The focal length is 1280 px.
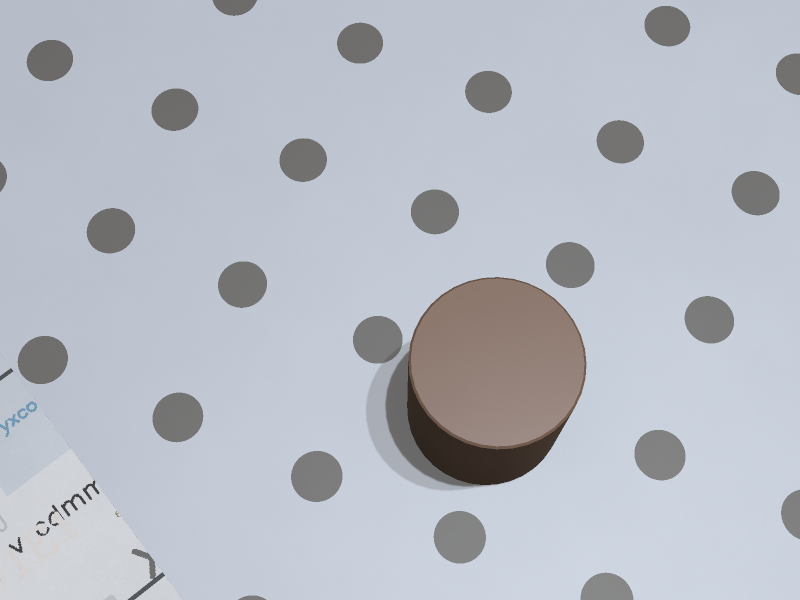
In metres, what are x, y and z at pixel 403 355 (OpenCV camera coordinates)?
(0.001, 0.017, 0.401)

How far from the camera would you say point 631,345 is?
402 mm

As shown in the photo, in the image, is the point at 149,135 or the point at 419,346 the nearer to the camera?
the point at 419,346

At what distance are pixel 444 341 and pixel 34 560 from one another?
0.144 meters

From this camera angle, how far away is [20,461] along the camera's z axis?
1.282ft

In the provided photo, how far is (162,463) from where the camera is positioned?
0.391m

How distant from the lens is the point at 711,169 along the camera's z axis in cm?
42.1

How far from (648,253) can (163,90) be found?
17.0cm

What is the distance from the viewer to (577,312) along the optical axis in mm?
406

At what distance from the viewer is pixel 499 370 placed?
1.118 ft

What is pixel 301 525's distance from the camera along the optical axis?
1.263 ft

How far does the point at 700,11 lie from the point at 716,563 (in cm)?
18.7

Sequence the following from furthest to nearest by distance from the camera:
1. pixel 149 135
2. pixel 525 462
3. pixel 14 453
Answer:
pixel 149 135 → pixel 14 453 → pixel 525 462

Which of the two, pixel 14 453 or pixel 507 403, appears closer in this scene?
pixel 507 403

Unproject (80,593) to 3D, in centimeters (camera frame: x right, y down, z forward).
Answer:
(-9.5, 8.7, 37.9)

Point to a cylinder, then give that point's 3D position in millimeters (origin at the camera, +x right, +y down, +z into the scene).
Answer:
(492, 379), at (25, 21, 340)

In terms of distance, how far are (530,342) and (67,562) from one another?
0.508 ft

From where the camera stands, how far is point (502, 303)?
0.347 m
